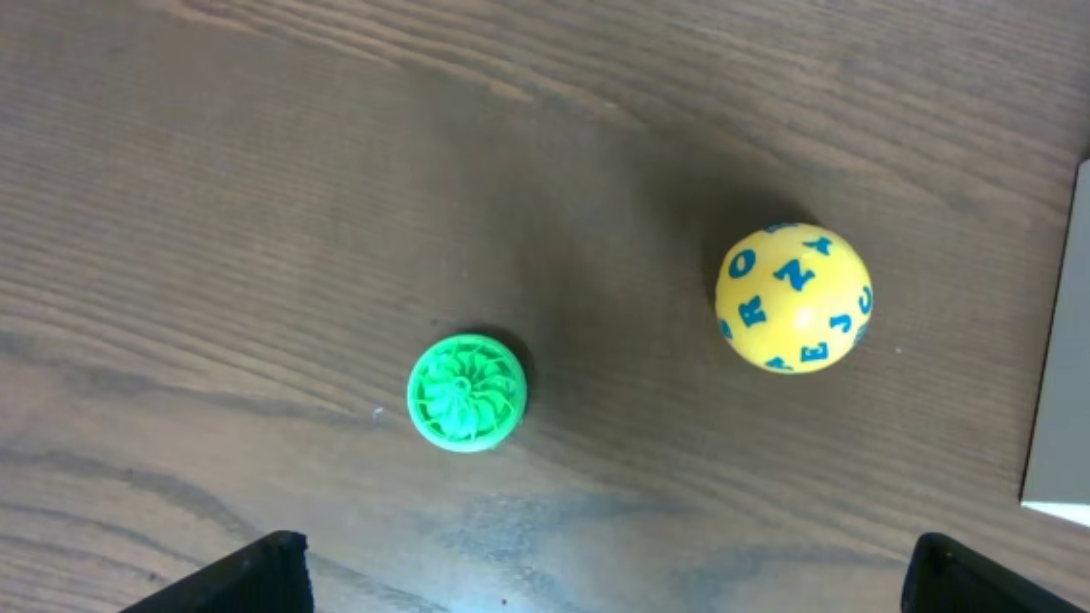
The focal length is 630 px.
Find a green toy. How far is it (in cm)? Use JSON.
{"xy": [468, 375], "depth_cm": 27.1}
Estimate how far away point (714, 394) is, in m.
0.300
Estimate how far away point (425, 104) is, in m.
0.326
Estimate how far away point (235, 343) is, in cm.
29.8
